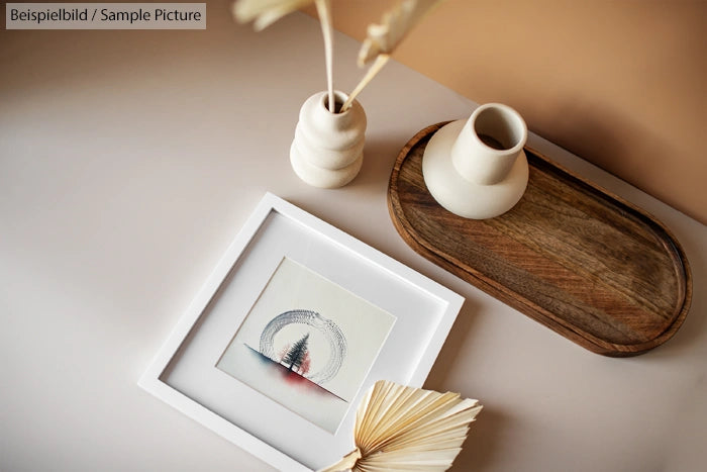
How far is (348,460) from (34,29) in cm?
72

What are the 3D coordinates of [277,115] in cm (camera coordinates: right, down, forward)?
(-11, -17, 80)

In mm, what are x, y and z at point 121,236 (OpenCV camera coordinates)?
(-296, 0, 732)

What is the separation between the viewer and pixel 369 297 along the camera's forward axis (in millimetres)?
713

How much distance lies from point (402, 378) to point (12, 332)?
0.47 m

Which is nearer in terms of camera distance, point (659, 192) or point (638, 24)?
point (638, 24)

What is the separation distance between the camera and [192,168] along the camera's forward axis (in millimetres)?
769

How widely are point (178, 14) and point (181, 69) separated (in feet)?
0.29

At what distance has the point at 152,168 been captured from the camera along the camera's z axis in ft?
2.51

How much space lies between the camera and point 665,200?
2.63 feet

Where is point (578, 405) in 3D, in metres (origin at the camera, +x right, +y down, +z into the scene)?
(0.28, 0.21, 0.71)

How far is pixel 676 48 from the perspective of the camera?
63 cm

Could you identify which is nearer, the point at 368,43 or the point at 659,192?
the point at 368,43

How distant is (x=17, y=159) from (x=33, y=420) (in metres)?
0.33

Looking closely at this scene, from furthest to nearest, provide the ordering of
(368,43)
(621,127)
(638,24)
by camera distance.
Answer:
(621,127) → (638,24) → (368,43)

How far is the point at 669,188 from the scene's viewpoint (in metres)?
0.78

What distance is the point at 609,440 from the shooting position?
27.7 inches

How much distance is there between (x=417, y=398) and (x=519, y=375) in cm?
15

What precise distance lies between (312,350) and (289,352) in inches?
1.1

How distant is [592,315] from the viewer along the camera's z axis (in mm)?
715

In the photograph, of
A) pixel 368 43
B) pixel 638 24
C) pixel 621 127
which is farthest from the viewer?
pixel 621 127

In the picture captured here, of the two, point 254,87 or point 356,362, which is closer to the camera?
point 356,362

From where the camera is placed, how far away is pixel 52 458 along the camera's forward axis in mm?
654
